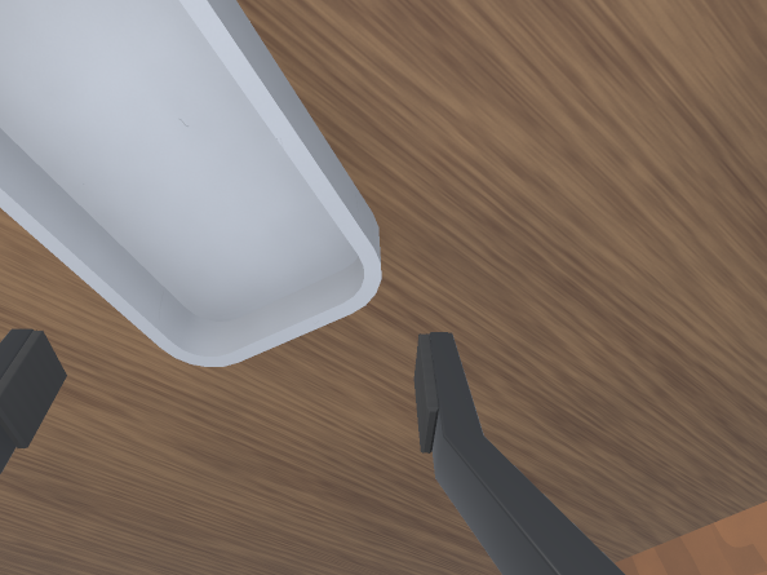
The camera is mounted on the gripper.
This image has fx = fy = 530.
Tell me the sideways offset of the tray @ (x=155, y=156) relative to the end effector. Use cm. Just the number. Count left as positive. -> +5.3
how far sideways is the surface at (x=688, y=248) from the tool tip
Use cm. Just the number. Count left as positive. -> -16.1
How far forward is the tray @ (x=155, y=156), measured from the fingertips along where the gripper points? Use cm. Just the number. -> 11.3
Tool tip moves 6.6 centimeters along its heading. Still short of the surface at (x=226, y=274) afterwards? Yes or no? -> yes
